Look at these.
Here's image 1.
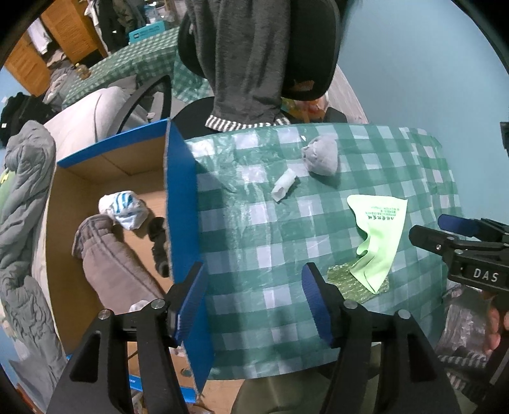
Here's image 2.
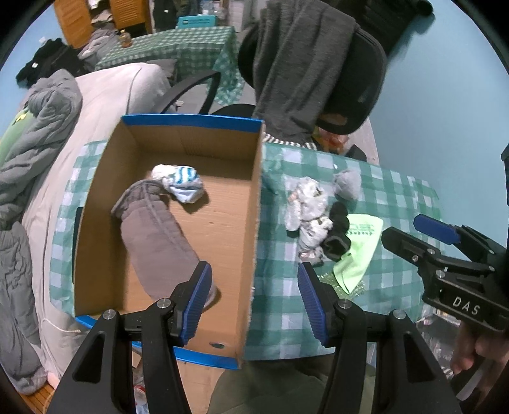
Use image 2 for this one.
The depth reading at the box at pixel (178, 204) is 31 cm.
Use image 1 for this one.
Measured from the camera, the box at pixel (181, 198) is 20 cm away.
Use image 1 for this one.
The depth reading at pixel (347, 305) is 7 cm.
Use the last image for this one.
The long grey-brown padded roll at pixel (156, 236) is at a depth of 25 cm.
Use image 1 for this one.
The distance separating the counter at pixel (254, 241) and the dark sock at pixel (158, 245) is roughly 13 cm.
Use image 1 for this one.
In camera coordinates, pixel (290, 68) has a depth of 40 cm.
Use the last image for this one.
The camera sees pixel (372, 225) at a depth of 34 cm.
